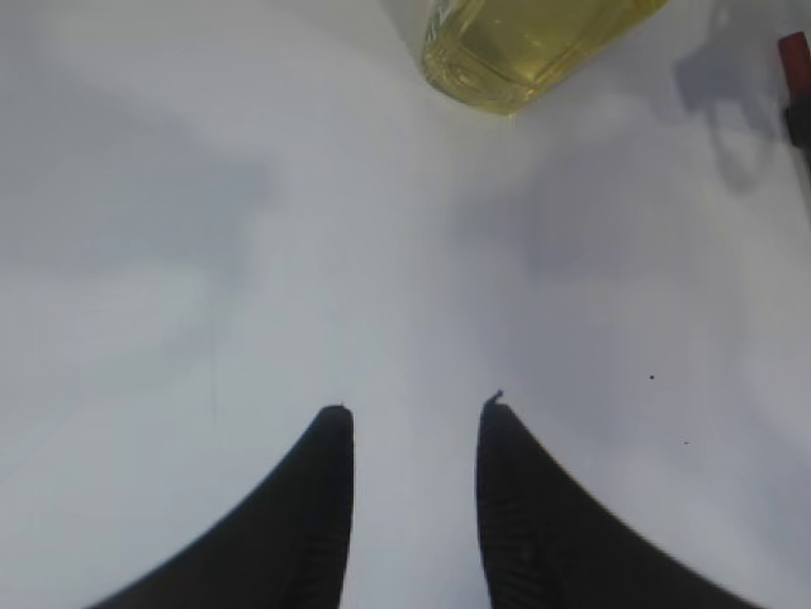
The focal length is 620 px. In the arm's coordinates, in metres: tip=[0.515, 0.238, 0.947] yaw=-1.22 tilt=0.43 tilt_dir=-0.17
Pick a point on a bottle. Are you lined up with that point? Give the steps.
Bottle: at (526, 43)
Going straight down, the gripper lands at: (327, 351)
Gap right in the picture ≈ 0.074 m
Gap up in the picture ≈ 0.130 m
Picture right, in the arm's axes = (cos(yaw), sin(yaw)) = (cos(-1.22), sin(-1.22)) = (0.344, -0.939)
Picture up, in the arm's axes = (-sin(yaw), cos(yaw)) = (0.939, 0.344)
Move = gap right * picture right + gap up * picture up = 0.074 * (0.344, -0.939) + 0.130 * (0.939, 0.344) = (0.148, -0.025) m
Target = tip + move = (0.515, 0.238) + (0.148, -0.025) = (0.663, 0.213) m
Distance to move = sqrt(0.148^2 + (-0.025)^2) = 0.150 m
Lined up (within 0.02 m)? 0.150 >= 0.02, so no
